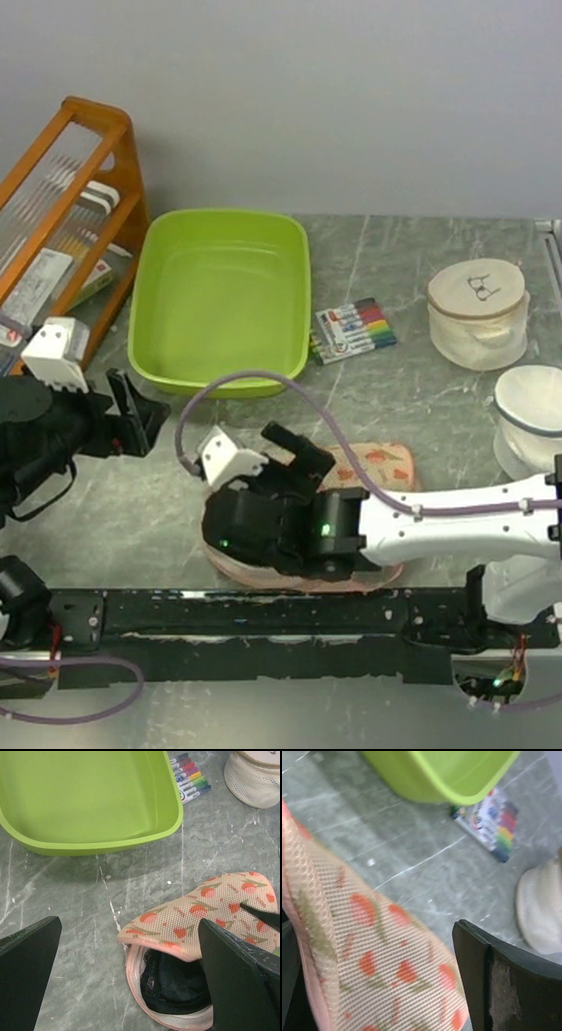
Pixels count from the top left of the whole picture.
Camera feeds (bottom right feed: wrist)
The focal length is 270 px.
* **lens-to-laundry bag located at (369, 949) distance:** 20 cm.
* **the spot at pixel (535, 769) depth estimate:** 56 cm.
* **the spot at pixel (383, 834) or the spot at pixel (330, 805) farther away:** The spot at pixel (383, 834).
